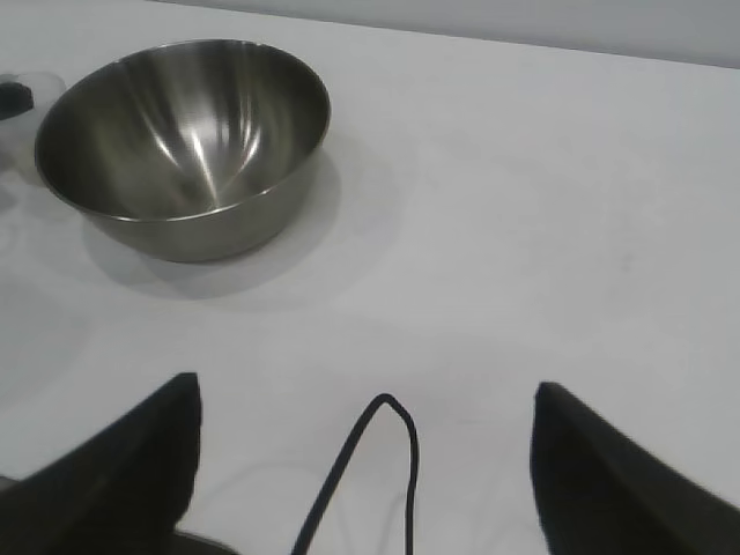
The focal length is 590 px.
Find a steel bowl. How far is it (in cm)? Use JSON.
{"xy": [183, 147], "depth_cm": 52.4}
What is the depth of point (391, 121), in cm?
58.6
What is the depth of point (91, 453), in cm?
8.8
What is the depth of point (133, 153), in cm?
50.1
